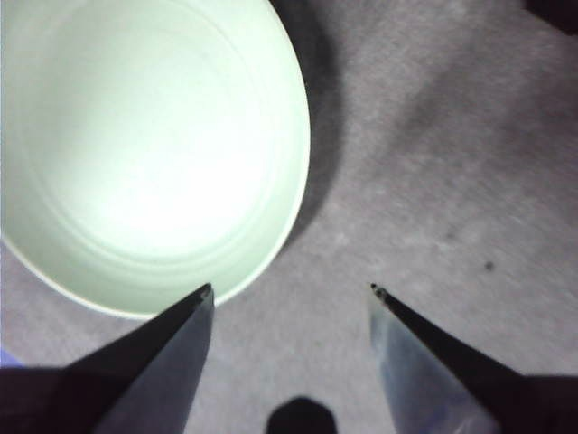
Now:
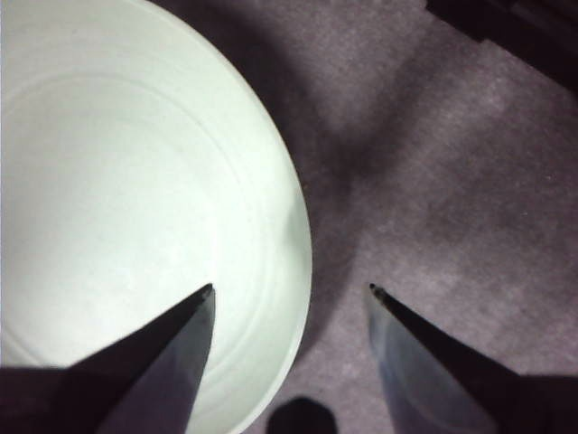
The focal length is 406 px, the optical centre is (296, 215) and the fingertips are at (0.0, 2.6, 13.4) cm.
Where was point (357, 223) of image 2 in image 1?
[348, 114]
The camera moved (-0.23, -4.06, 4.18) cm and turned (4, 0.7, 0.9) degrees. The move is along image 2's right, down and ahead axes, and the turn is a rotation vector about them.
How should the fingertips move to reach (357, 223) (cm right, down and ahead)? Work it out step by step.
Match in image 1: (348, 114)
Lens distortion: small
With the camera's turn undone = (348, 114) rotated by (-4, -0.7, -0.9) degrees = (341, 143)
Parallax in y = 143 − 223 = -80 px
Pixels from centre = 143 − 215 = -72 px
Depth = (focal length × move down − pixels from centre × move ahead) / parallax = (406 × (-4.06) − (-72) × 4.18) / (-80) = (-1648.36 − (-300.96)) / (-80) = -1347.4 / (-80) = 16.8 cm
Right of the camera = (x − centre x) × depth / focal length = (357 − 296) × 16.8 / 406 = 2.5 cm
Down from the camera = (y − centre y) × depth / focal length = (223 − 215) × 16.8 / 406 = 0.3 cm
From the fingertips = (right, down, depth) − fingertips = (2.5, 0.3, 16.8) − (0.0, 2.6, 13.4) = (2.5, -2.3, 3.4) cm
Is that point where the fingertips would close? no
